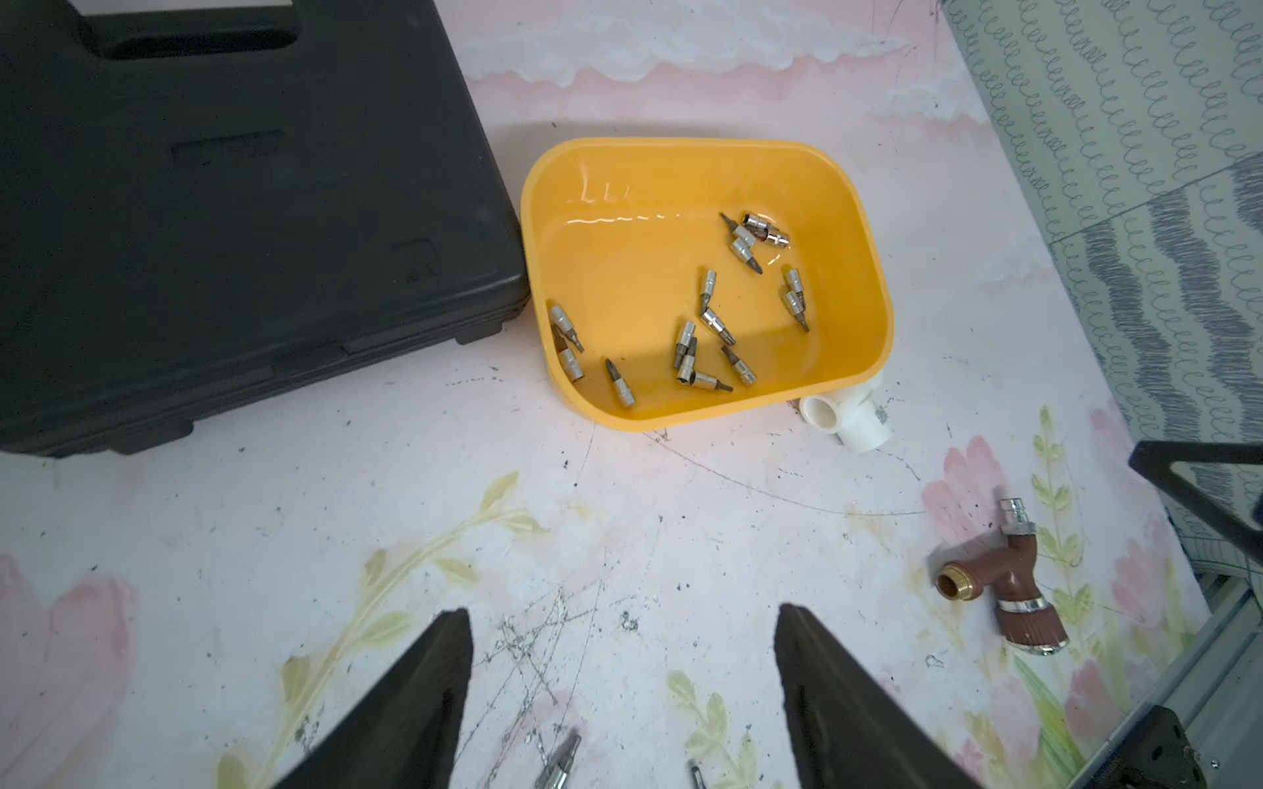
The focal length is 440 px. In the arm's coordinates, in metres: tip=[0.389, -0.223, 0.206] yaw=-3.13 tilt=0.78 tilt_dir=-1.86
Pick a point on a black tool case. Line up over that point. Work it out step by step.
Black tool case: at (239, 204)
Spot straight below the gripper: (536, 558)
Error right in the image: about -0.146 m
Error up in the image: about 0.150 m
Image right, in the arm's axes = (cos(yaw), sin(yaw)) = (cos(-3.13), sin(-3.13)) = (-1.000, -0.012)
Image up, in the arm's axes = (-sin(yaw), cos(yaw)) = (0.012, -1.000)
Move = error right * image right + error up * image up = -0.146 * (-1.000, -0.012) + 0.150 * (0.012, -1.000) = (0.148, -0.148) m
Target = tip + move = (0.389, -0.223) + (0.148, -0.148) = (0.537, -0.371) m
Length of the move = sqrt(0.148^2 + (-0.148)^2) = 0.209 m
Lined up before the move (within 0.02 m)? 0.209 >= 0.02, so no
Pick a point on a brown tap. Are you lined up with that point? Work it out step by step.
Brown tap: at (1013, 588)
Spot straight below the gripper: (536, 558)
Error right in the image: about 0.374 m
Error up in the image: about -0.030 m
Image right, in the arm's axes = (cos(yaw), sin(yaw)) = (cos(-3.13), sin(-3.13)) = (-1.000, -0.012)
Image up, in the arm's axes = (-sin(yaw), cos(yaw)) = (0.012, -1.000)
Move = error right * image right + error up * image up = 0.374 * (-1.000, -0.012) + (-0.030) * (0.012, -1.000) = (-0.374, 0.026) m
Target = tip + move = (0.389, -0.223) + (-0.374, 0.026) = (0.015, -0.197) m
Length of the move = sqrt((-0.374)^2 + 0.026^2) = 0.375 m
Lined up (within 0.02 m)? 0.375 >= 0.02, so no
